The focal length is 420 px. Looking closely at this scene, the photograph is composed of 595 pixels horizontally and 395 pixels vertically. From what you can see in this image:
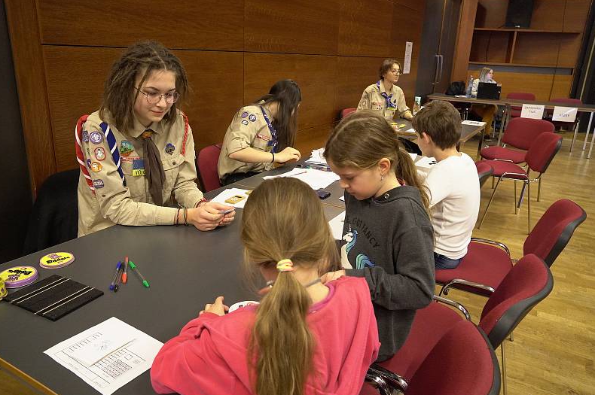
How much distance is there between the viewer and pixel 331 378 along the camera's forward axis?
814 millimetres

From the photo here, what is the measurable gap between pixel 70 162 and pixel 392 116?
134 inches

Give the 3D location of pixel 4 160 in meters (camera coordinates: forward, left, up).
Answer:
(2.00, 1.39, 0.18)

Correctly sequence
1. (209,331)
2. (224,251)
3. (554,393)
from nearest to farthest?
(209,331), (224,251), (554,393)

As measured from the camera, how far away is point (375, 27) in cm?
559

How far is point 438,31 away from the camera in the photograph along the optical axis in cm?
801

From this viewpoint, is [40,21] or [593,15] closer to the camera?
[40,21]

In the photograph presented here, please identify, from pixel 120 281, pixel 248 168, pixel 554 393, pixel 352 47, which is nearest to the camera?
pixel 120 281

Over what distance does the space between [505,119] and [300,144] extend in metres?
4.06

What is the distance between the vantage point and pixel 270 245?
2.64 ft

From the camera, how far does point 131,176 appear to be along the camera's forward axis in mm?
1756

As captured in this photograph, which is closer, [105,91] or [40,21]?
[105,91]

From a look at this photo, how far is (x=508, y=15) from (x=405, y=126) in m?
6.46

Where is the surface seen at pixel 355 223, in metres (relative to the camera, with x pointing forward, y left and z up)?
(1.38, -0.19, -0.09)

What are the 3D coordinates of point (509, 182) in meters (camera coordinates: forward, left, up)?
(5.26, -2.65, 0.19)

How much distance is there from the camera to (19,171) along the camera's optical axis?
2.07m

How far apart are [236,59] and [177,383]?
290 centimetres

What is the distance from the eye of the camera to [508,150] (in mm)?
4566

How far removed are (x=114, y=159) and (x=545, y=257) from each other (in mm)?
1692

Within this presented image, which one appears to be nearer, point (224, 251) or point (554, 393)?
point (224, 251)

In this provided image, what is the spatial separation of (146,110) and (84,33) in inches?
34.2

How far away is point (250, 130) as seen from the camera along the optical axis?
8.80ft

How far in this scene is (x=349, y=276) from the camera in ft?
3.57
